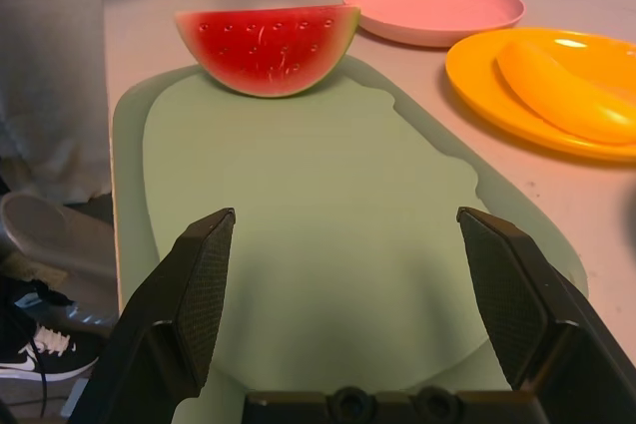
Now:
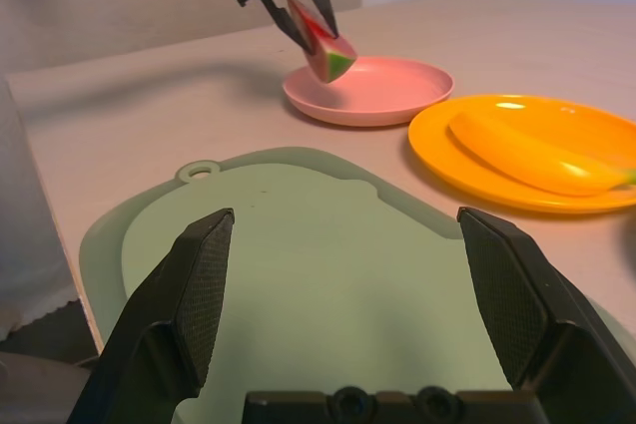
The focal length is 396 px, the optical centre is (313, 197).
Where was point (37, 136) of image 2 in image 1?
[109, 13]
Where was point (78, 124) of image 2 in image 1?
[145, 7]
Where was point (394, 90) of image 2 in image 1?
[458, 13]
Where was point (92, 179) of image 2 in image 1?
[144, 55]
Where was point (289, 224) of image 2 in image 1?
[299, 120]
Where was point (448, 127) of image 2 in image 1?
[494, 56]
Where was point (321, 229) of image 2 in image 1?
[328, 130]
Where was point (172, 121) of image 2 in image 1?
hidden
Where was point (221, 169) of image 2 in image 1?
hidden
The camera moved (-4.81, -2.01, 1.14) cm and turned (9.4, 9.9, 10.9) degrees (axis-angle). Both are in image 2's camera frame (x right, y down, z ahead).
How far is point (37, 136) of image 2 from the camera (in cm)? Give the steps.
Match in image 1: (109, 13)
Lens distortion: small
With the camera's turn undone = (109, 13) rotated by (-9.4, -9.9, -10.9) degrees = (0, 120)
Parallax in x = 0 - 37 = -37 px
Pixels from centre = 0 - 313 = -313 px
Depth = (focal length · move right - pixels from centre · move ahead) / parallax = (396 · (-4.81) - (-313) · 1.14) / (-37) = (-1904.76 - (-356.82)) / (-37) = -1547.94 / (-37) = 41.8 cm
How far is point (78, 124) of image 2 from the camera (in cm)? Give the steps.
Match in image 1: (145, 7)
Lens distortion: small
With the camera's turn undone = (145, 7) rotated by (-9.4, -9.9, -10.9) degrees = (41, 109)
Parallax in x = 41 - 78 = -37 px
Pixels from centre = 41 - 313 = -272 px
Depth = (focal length · move right - pixels from centre · move ahead) / parallax = (396 · (-4.81) - (-272) · 1.14) / (-37) = (-1904.76 - (-310.08)) / (-37) = -1594.68 / (-37) = 43.1 cm
